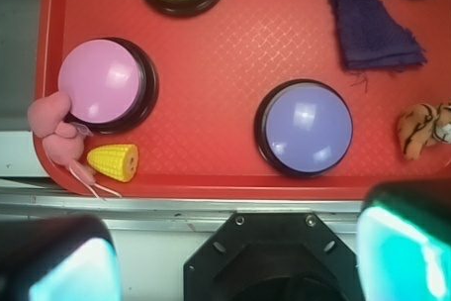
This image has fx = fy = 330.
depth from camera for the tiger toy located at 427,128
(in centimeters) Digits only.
26.3
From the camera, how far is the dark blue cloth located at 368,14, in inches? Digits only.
11.1
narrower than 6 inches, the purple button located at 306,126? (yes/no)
Yes
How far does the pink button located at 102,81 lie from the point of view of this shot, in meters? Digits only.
0.263
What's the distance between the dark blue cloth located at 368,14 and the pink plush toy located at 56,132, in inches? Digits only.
11.1
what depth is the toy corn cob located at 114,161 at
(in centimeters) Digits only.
26.7
